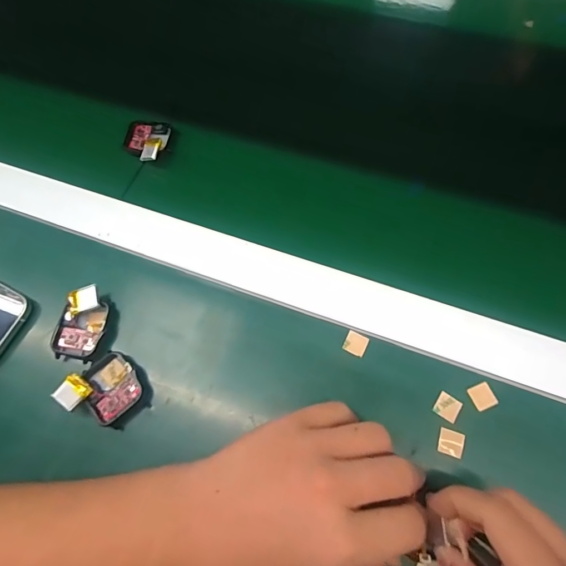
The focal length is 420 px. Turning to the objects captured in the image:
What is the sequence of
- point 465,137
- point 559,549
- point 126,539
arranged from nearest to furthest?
point 559,549, point 126,539, point 465,137

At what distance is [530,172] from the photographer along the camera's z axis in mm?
972

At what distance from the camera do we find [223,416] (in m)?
0.306

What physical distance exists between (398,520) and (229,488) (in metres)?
0.086

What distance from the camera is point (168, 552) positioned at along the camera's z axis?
0.757ft

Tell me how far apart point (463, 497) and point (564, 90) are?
0.976m

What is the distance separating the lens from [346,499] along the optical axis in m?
0.216

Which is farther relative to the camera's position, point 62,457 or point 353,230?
point 353,230

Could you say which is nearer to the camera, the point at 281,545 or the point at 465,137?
the point at 281,545

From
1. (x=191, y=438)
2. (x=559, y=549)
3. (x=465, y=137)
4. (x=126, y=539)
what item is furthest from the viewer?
(x=465, y=137)

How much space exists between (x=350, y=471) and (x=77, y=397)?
19.2 centimetres

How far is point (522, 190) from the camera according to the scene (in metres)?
0.994

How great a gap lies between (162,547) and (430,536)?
6.03 inches

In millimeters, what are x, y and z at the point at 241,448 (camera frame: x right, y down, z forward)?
(-23, 91, 248)

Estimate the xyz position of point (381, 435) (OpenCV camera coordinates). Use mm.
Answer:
(56, 85, 251)

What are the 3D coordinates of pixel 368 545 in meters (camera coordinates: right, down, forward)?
(0.040, 0.121, 0.212)

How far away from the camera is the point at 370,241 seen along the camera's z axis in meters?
0.739

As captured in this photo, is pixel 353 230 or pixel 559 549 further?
pixel 353 230

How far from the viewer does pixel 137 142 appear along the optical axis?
1.275ft

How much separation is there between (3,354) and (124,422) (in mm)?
114

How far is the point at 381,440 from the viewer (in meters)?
0.248

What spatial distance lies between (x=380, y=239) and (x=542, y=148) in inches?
21.14

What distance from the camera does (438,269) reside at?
70.3 cm
